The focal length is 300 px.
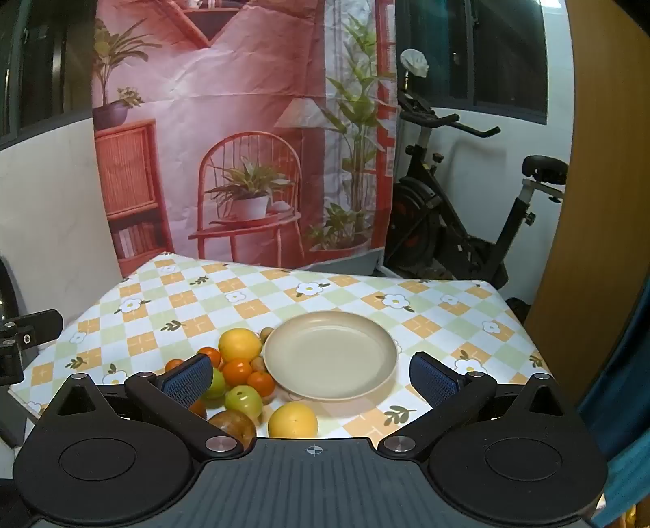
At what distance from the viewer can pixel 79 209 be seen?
0.958 meters

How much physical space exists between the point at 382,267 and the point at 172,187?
3.676 feet

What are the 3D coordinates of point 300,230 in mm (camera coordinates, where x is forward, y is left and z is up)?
(1246, 45, 223)

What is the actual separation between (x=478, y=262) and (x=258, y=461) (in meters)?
1.335

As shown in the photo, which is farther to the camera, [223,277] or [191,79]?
[191,79]

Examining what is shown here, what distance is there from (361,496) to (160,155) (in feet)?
3.389

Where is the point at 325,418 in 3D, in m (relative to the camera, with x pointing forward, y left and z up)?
(0.353, -0.017, -0.167)

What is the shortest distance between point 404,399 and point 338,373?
10.1cm

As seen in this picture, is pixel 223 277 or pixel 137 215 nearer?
pixel 223 277

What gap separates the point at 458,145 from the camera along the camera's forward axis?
4.457 ft

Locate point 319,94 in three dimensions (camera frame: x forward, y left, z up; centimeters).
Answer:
(100.9, -3.3, 73.2)

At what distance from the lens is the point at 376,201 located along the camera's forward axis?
1379mm

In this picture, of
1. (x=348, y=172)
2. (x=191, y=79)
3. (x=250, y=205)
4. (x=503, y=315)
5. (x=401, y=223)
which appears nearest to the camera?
(x=503, y=315)

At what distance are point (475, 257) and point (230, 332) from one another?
43.21 inches

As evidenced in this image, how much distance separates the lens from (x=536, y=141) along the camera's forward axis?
967 millimetres

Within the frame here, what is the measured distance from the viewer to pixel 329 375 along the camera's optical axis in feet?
1.360

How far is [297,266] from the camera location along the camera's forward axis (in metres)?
1.317

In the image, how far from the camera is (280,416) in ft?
0.981

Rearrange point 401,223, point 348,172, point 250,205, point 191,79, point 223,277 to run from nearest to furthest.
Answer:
point 223,277
point 191,79
point 250,205
point 348,172
point 401,223

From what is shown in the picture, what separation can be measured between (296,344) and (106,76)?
965mm

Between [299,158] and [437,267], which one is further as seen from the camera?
[437,267]

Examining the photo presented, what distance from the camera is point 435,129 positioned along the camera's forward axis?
144.4 centimetres

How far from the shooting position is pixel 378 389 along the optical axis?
15.44 inches
